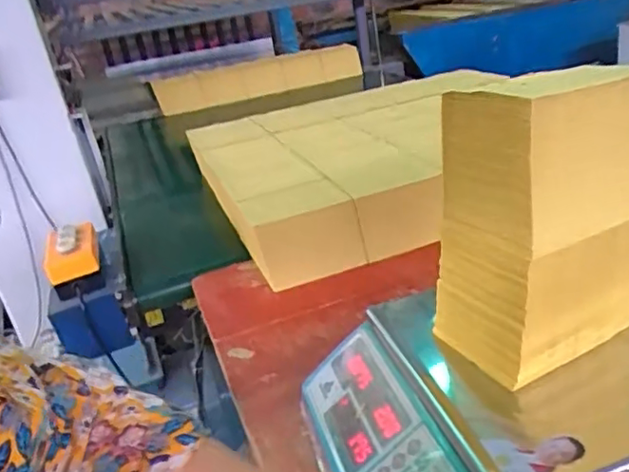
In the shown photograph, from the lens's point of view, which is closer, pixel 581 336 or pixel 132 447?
pixel 132 447

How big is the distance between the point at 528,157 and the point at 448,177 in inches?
4.47

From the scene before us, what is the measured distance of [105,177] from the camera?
160.8cm

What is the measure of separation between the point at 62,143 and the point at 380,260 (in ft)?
2.996

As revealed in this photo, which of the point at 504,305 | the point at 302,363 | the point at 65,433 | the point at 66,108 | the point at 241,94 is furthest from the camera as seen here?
the point at 241,94

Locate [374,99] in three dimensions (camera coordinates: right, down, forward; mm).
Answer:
(151, -338, 1480)

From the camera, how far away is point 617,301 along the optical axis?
0.509 metres

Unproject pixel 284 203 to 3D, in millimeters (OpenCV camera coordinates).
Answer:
(-44, -50, 942)

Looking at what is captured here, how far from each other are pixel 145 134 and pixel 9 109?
2.743 feet

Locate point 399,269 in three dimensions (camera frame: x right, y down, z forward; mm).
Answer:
(132, 51, 923)

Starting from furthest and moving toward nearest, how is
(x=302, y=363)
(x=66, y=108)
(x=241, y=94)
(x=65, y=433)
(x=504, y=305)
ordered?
(x=241, y=94), (x=66, y=108), (x=302, y=363), (x=504, y=305), (x=65, y=433)

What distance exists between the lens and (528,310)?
46.7 centimetres

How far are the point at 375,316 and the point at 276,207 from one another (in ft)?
1.122

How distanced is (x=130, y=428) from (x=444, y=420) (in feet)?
0.815

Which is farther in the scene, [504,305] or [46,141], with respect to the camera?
[46,141]

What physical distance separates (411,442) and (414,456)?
1.3 centimetres

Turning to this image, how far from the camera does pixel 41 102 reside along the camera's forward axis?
4.731ft

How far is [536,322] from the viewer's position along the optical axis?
475 mm

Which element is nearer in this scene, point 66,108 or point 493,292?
point 493,292

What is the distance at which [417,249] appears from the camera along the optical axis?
37.92 inches

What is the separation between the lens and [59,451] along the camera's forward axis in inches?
13.28

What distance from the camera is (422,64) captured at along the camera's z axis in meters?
2.475

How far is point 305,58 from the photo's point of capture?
6.663ft
